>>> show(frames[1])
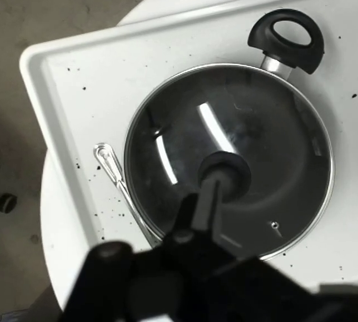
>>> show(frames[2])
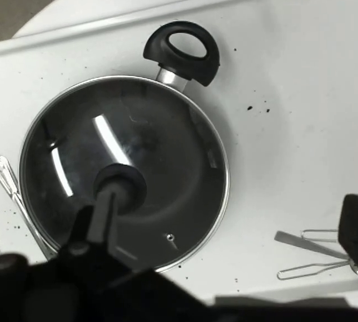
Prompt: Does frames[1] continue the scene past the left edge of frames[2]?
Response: yes

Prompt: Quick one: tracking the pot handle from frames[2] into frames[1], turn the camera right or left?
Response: right

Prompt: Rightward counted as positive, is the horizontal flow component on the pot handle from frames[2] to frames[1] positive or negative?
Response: positive

